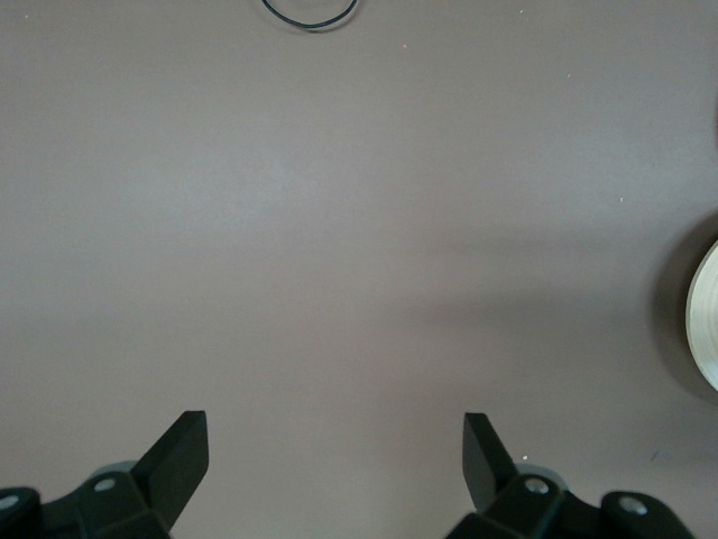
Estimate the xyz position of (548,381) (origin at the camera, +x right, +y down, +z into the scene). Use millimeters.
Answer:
(269, 155, 627)

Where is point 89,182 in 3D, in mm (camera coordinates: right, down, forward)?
(-395, -132, 622)

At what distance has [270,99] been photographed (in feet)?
1.952

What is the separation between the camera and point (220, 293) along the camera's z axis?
0.634 m

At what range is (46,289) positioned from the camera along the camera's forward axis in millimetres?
647

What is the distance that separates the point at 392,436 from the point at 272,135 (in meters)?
0.469

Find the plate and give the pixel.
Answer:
(705, 325)

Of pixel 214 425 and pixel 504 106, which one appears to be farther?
pixel 214 425

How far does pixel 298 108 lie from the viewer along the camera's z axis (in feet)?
1.950

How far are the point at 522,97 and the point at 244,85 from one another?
1.238 ft

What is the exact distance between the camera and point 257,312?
2.085 feet

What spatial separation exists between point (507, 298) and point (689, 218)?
266mm

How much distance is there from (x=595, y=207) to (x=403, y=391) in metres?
0.373

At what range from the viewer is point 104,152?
0.616 m

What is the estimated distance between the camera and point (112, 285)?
2.104 feet

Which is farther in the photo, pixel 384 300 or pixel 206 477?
pixel 206 477

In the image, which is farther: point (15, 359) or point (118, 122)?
point (15, 359)

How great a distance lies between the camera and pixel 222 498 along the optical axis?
0.678 metres
